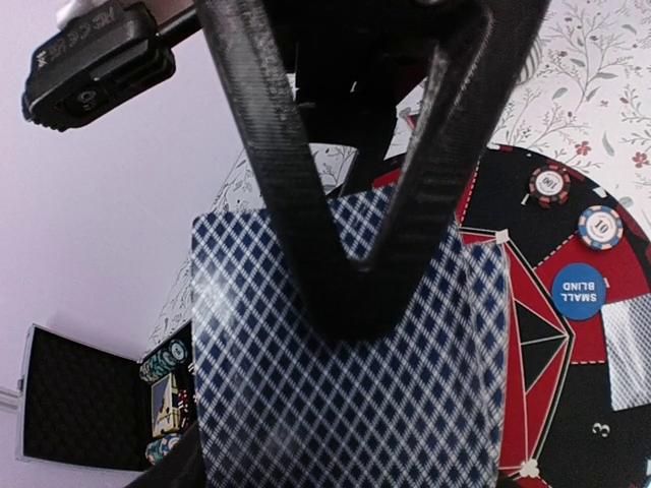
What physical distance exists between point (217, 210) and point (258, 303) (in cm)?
59.1

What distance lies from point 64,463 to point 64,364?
150 millimetres

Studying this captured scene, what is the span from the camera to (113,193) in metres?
0.51

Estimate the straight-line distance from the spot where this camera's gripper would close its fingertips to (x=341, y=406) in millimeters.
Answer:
40

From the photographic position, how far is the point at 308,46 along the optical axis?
10.2 centimetres

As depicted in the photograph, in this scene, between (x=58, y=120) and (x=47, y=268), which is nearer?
(x=58, y=120)

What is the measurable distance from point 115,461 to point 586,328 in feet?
1.96

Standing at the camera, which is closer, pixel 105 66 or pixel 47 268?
pixel 105 66

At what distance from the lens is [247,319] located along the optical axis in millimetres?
69

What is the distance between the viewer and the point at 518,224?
0.943ft

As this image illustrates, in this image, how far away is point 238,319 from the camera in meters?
0.07

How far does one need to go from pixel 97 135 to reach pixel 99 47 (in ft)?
1.66

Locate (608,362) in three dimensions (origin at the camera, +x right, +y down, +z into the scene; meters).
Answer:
(0.220, 0.094, 0.193)

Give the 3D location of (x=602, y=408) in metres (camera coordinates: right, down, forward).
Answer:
(0.212, 0.127, 0.181)

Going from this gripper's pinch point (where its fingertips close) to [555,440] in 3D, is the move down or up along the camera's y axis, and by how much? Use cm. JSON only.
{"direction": "down", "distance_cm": 10.2}

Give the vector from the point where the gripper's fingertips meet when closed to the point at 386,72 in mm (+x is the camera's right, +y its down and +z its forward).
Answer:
(23, -113, 22)

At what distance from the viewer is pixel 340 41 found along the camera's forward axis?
0.325 feet

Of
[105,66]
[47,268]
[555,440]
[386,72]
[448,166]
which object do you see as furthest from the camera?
[47,268]

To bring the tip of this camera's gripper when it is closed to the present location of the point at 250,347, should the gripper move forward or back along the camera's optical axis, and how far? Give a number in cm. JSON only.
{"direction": "back", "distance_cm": 2.6}

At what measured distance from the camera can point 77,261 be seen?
48.4 centimetres

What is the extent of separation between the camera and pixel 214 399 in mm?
65

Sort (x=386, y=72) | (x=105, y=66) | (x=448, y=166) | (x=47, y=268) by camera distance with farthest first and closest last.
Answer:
(x=47, y=268), (x=386, y=72), (x=105, y=66), (x=448, y=166)

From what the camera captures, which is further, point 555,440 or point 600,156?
point 600,156

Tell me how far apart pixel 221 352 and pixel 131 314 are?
24.27 inches

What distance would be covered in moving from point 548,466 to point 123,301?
65.4 cm

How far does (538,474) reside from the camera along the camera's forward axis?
18.9 cm

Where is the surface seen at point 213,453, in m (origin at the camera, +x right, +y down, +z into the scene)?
(-0.023, 0.046, 0.062)
